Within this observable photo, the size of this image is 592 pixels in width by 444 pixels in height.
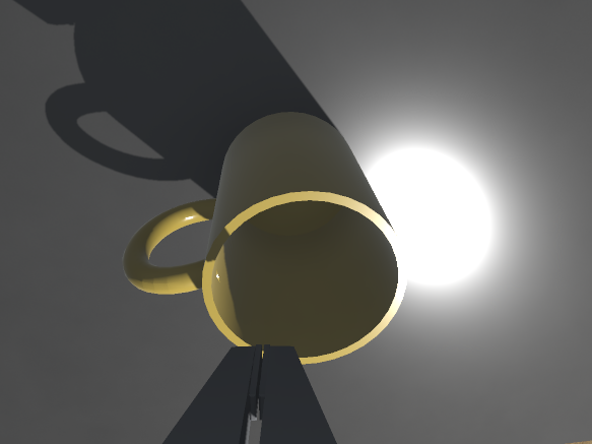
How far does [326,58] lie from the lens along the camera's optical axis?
22.0 cm

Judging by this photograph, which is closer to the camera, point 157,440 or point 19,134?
point 19,134

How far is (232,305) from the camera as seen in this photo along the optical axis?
17.8 cm

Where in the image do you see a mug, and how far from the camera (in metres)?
(285,250), 0.241 metres

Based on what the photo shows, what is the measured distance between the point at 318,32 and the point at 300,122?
0.135 ft

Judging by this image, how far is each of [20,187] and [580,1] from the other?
275mm

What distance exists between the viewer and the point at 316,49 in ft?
0.713

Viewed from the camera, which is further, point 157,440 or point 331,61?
point 157,440

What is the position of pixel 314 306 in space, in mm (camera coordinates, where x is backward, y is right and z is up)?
(-199, 7, -34)

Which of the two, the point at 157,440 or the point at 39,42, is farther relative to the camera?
the point at 157,440

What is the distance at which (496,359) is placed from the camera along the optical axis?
31.0 centimetres

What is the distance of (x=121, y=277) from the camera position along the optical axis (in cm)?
26.4

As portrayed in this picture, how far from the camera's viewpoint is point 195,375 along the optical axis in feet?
0.981

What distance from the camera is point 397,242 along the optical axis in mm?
155

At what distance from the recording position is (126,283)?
26.6 centimetres

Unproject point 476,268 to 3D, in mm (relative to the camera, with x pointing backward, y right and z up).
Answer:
(-278, 103, -27)

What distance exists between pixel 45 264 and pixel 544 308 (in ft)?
0.940

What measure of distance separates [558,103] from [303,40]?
5.09 inches
